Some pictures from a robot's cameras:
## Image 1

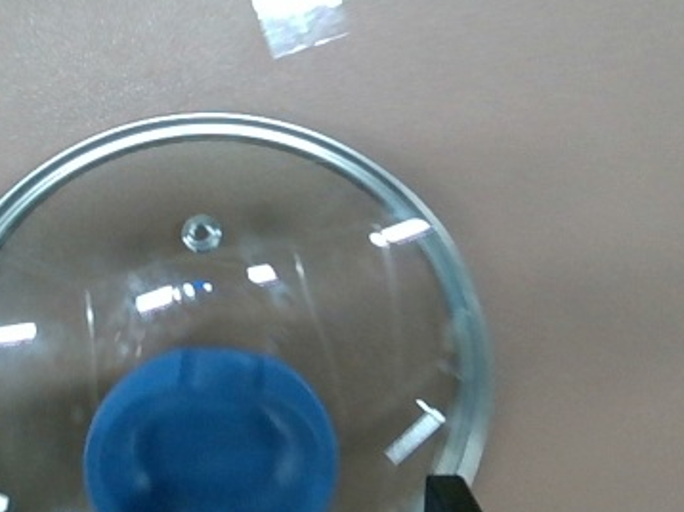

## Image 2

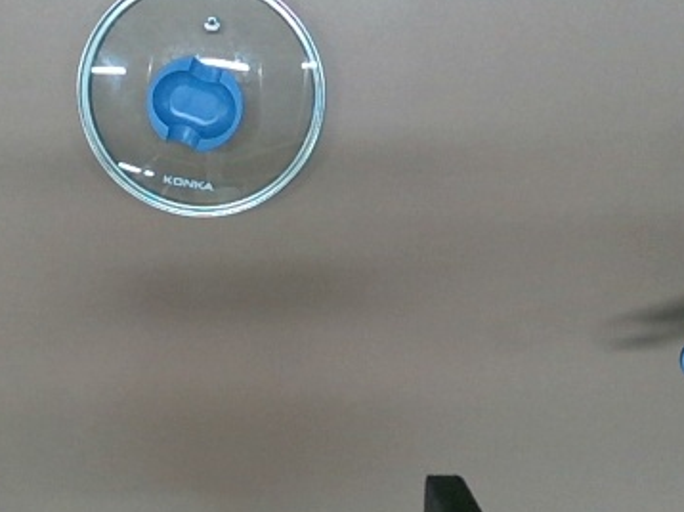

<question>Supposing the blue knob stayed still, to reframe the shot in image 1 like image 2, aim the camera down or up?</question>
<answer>Down</answer>
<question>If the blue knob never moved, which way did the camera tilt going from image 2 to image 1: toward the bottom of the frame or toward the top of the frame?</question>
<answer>Toward the top of the frame</answer>
